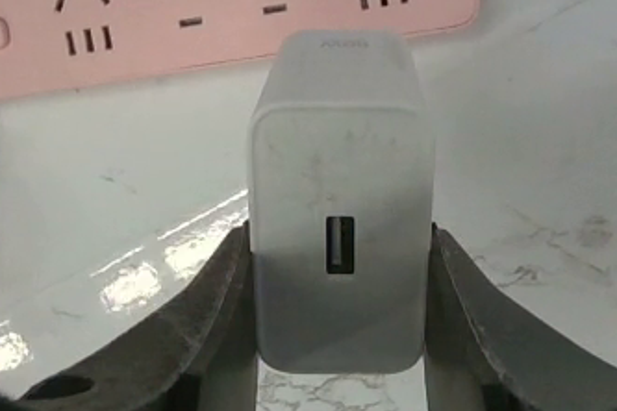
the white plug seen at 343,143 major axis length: 7 centimeters.
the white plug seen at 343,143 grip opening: 3 centimeters.
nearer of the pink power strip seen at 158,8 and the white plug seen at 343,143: The white plug.
